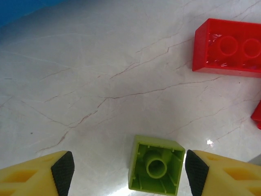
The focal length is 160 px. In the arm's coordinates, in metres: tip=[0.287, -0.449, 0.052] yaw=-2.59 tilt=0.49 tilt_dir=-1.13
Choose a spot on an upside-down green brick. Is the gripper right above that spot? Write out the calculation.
Upside-down green brick: pixel (155, 169)
Going straight down, the gripper lands at: (126, 145)
Gap right in the picture ≈ 0.020 m
Gap up in the picture ≈ -0.013 m
Picture right, in the arm's axes = (cos(yaw), sin(yaw)) = (cos(-2.59), sin(-2.59)) = (-0.852, -0.524)
Picture up, in the arm's axes = (-sin(yaw), cos(yaw)) = (0.524, -0.852)
Move = gap right × picture right + gap up × picture up = 0.020 × (-0.852, -0.524) + (-0.013) × (0.524, -0.852) = (-0.024, 0.001) m
Target = tip + move = (0.287, -0.449) + (-0.024, 0.001) = (0.263, -0.448) m
Distance to move = √((-0.024)² + 0.001²) = 0.024 m
Lined up (within 0.02 m)? 0.024 ≥ 0.02, so no
